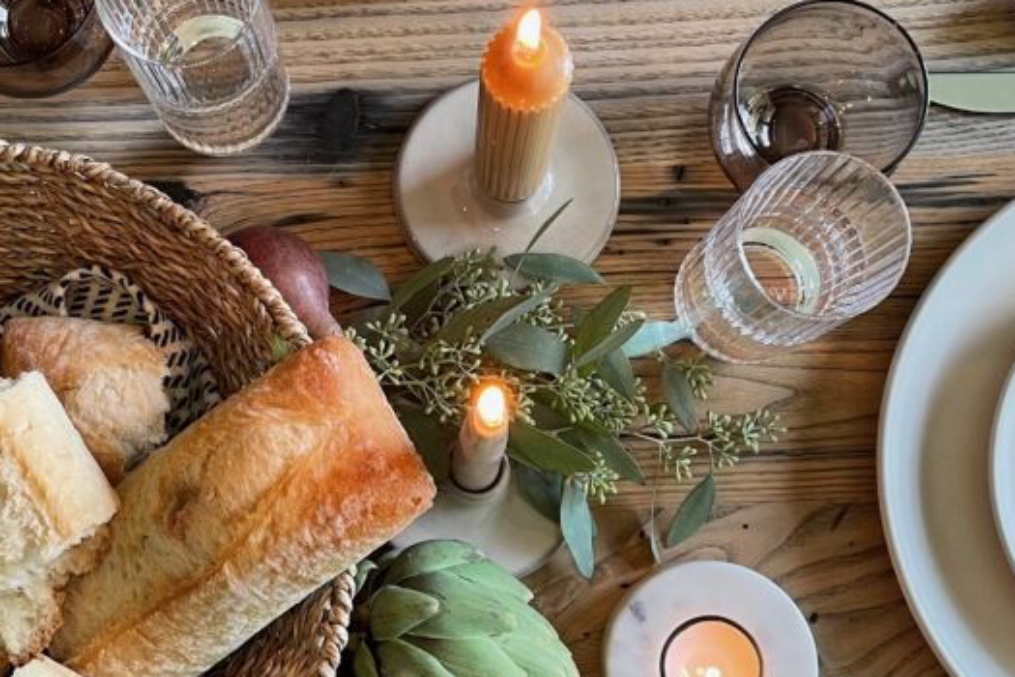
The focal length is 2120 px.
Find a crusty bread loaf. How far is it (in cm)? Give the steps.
Pixel: (244, 523)
Endpoints: (78, 668), (383, 395)
Span in pixels = √((383 - 78)² + (668 - 395)²) = 409 px
Real span ≈ 15.7 cm
Distance from the camera = focal length · real span / span in pixels = 2120 · 15.7 / 409 = 81.4 cm
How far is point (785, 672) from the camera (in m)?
0.92
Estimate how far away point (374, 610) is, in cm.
86.0
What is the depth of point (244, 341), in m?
0.86
